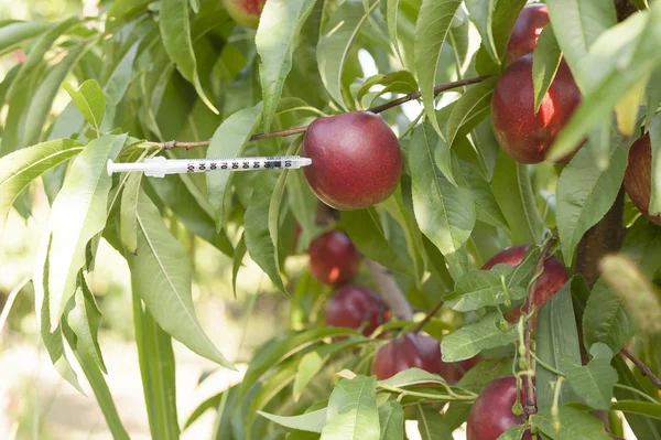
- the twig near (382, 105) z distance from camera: 0.767m
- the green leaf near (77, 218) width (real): 0.031m
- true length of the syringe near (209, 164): 0.126m
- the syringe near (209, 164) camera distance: 0.725m
